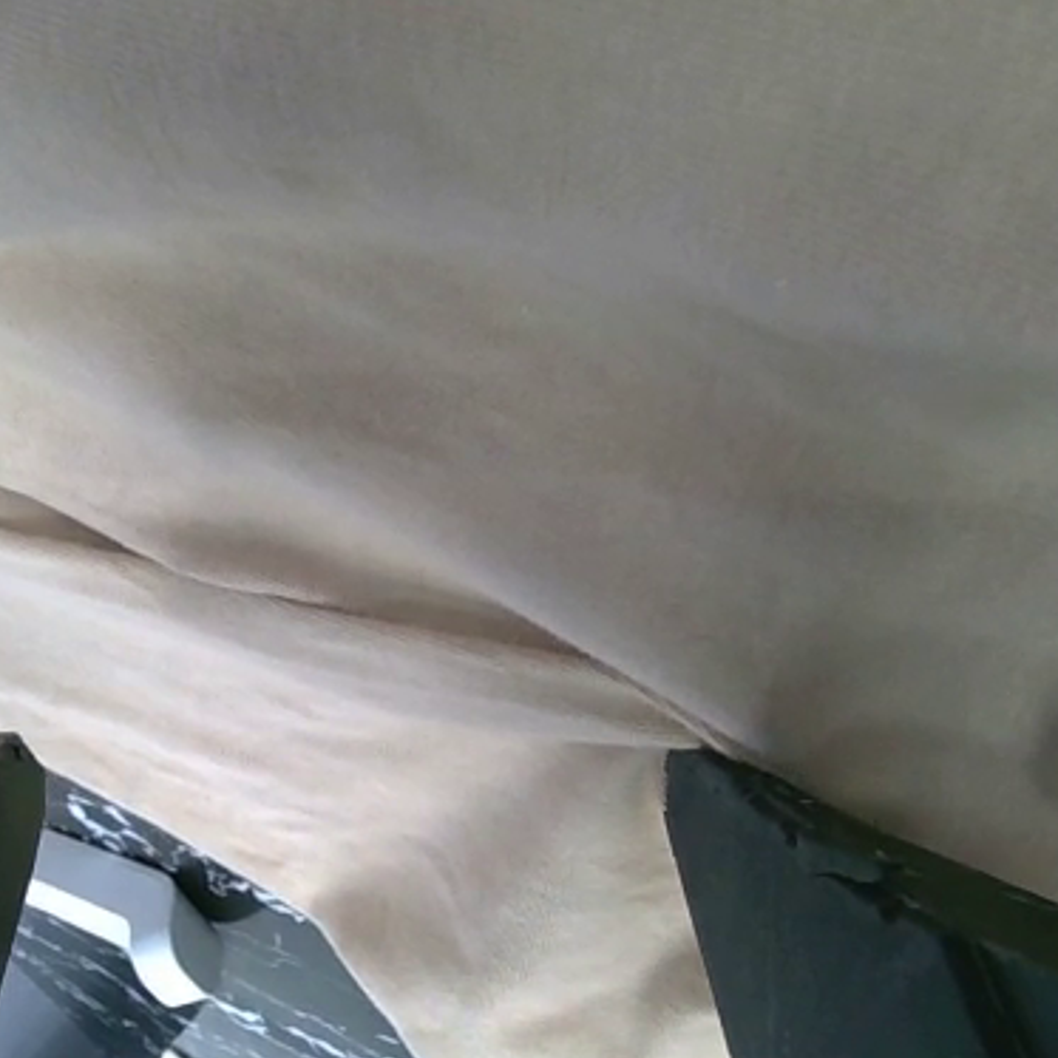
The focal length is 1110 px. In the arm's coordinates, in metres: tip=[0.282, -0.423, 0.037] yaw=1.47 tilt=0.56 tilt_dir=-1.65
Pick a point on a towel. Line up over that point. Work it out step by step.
Towel: pixel (370, 392)
Where the gripper would land: (424, 694)
Error right in the image ≈ -0.012 m
Error up in the image ≈ 0.046 m
Image right, in the arm's axes = (cos(yaw), sin(yaw)) = (cos(1.47), sin(1.47)) = (0.101, 0.995)
Image up, in the arm's axes = (-sin(yaw), cos(yaw)) = (-0.995, 0.101)
Move = error right * image right + error up * image up = -0.012 * (0.101, 0.995) + 0.046 * (-0.995, 0.101) = (-0.047, -0.007) m
Target = tip + move = (0.282, -0.423) + (-0.047, -0.007) = (0.235, -0.430) m
Length of the move = sqrt((-0.047)^2 + (-0.007)^2) = 0.048 m
Lined up already (within 0.02 m)? 0.048 >= 0.02, so no
